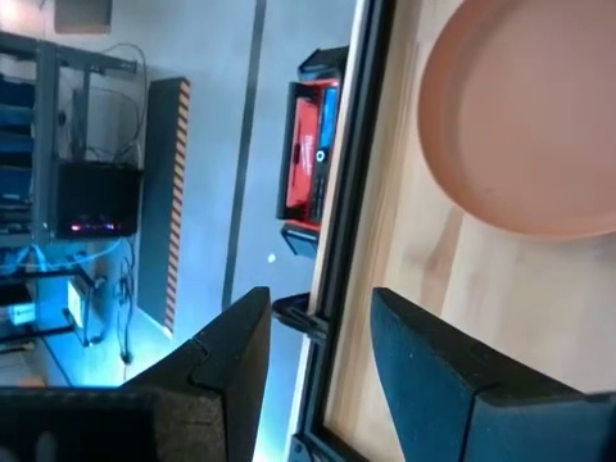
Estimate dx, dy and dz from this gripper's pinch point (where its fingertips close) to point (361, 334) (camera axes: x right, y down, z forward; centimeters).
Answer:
(4.5, 7.8, 28.7)

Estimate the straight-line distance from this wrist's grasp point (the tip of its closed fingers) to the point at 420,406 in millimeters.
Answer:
39

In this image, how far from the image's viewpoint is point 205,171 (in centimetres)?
220.5

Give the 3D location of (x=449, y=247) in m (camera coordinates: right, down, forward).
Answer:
(0.111, 0.013, 0.333)

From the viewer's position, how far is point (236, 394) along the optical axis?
6.5 centimetres

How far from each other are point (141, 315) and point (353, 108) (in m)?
2.80

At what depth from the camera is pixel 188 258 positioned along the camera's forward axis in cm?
236.9

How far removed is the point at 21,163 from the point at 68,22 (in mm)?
1932

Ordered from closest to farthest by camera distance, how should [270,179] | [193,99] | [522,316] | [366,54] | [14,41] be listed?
1. [522,316]
2. [366,54]
3. [270,179]
4. [193,99]
5. [14,41]

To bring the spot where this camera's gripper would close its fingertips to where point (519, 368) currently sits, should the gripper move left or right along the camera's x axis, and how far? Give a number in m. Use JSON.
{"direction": "right", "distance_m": 0.029}

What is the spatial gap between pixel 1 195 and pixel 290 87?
2427 millimetres

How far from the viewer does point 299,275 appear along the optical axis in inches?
67.38

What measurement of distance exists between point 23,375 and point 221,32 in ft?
13.62

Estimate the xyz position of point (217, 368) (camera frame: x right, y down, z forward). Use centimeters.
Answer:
(-1.4, 2.1, 6.3)

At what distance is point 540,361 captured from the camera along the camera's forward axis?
11.38 inches

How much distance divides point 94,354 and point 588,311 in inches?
156.78

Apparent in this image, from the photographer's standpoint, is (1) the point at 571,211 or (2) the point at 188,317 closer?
(1) the point at 571,211

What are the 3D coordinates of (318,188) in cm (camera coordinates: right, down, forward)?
(2.6, -10.8, 105.3)

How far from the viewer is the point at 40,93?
8.380 feet

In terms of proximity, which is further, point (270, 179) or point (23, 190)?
point (23, 190)

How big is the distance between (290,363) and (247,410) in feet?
5.91

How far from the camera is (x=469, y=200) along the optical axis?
1.019 ft

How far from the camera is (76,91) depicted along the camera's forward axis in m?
2.85

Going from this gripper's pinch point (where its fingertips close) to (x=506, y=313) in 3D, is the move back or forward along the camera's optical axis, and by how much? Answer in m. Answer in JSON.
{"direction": "forward", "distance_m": 0.194}

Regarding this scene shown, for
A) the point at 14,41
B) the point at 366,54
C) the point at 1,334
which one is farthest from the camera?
the point at 1,334

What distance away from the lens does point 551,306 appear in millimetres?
284

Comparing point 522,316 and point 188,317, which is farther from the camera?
point 188,317
